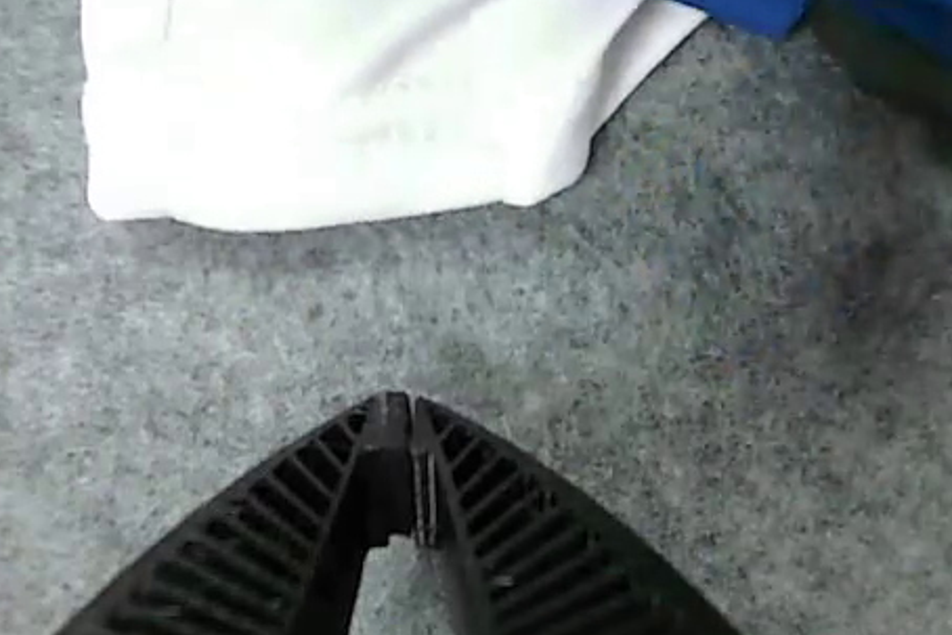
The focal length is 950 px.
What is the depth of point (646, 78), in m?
0.140
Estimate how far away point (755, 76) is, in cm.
14.0
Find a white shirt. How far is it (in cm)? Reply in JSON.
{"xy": [347, 89], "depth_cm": 13.7}
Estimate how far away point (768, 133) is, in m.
0.139
